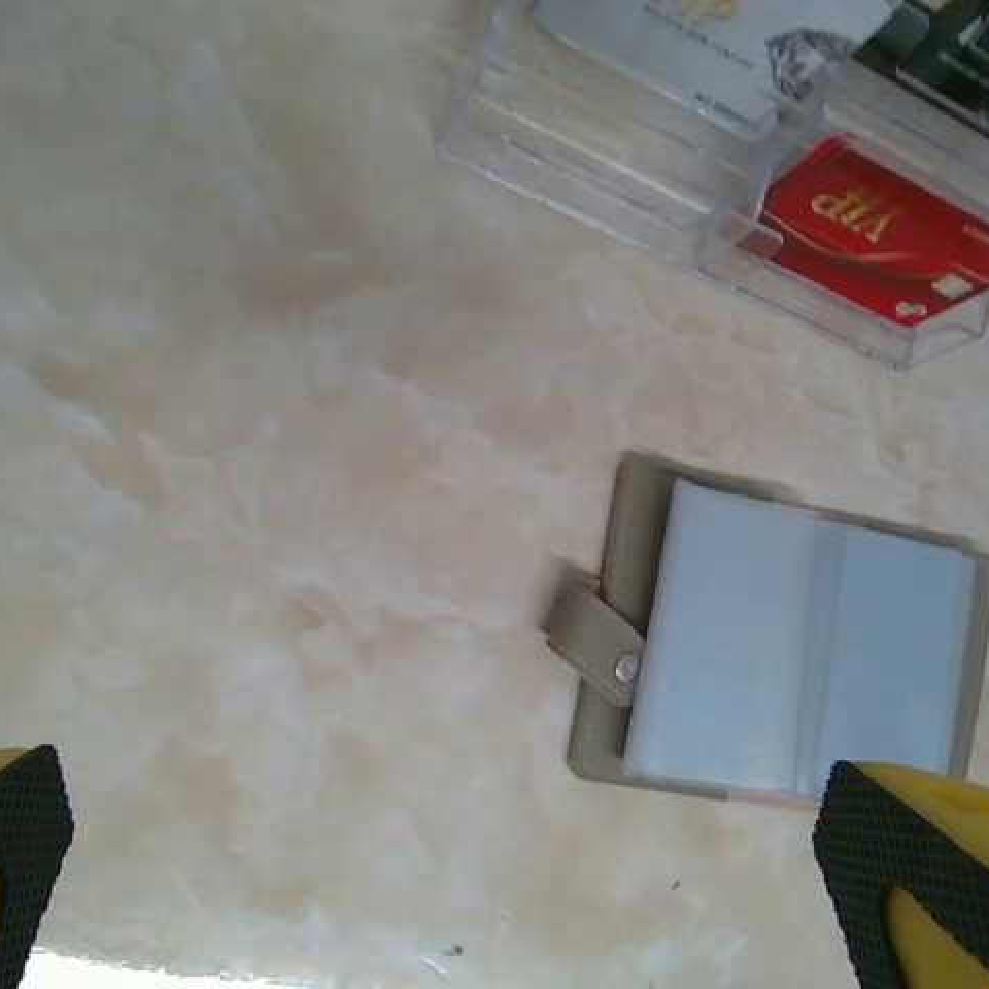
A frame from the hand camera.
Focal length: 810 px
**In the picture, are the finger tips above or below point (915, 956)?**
above

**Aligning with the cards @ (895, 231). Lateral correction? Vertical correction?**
147 mm right, 36 mm up

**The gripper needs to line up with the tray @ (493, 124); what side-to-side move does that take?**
16 mm right

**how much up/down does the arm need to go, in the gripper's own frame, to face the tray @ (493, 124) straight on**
67 mm up

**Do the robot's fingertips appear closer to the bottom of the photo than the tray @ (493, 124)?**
yes

